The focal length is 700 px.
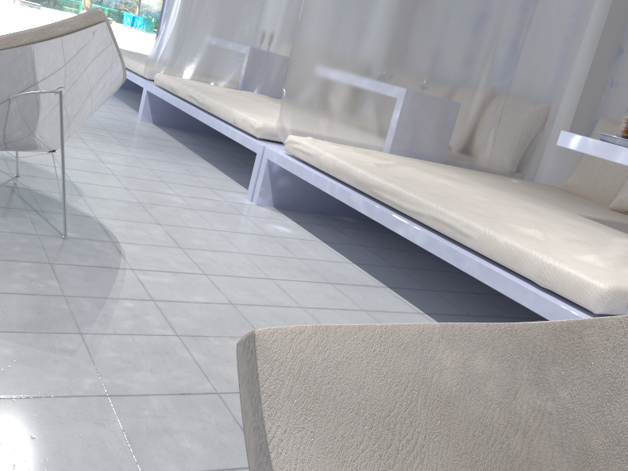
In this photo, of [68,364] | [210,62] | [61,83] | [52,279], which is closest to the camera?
[68,364]

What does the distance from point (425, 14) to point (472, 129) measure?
780mm

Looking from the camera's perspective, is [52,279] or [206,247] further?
[206,247]

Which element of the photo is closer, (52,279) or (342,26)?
(52,279)

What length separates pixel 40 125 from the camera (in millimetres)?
2401

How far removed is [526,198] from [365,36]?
1.17 meters

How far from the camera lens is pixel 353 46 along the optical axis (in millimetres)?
3599

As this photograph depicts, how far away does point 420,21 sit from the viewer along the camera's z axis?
3760 mm

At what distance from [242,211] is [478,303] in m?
1.19

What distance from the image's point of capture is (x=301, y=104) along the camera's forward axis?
358 centimetres

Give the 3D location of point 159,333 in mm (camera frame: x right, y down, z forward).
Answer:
(-400, 253, 1835)

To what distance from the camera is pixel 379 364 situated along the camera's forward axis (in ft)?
2.80

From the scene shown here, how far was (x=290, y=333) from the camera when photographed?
81 centimetres

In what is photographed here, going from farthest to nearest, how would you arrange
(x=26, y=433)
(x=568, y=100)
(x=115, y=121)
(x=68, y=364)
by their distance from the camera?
(x=115, y=121) → (x=568, y=100) → (x=68, y=364) → (x=26, y=433)

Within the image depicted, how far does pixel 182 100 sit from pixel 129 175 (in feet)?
4.40

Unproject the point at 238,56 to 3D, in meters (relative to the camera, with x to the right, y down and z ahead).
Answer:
(-0.61, -1.44, 5.65)

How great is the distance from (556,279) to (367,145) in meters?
2.01

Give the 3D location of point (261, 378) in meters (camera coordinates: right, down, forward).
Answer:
(-0.06, 0.15, 0.76)

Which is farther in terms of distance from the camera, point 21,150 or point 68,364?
point 21,150

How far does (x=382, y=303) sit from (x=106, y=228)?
1043 mm

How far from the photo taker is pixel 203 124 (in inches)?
222

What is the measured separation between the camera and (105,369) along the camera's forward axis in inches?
62.2

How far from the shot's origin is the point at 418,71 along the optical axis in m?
3.86
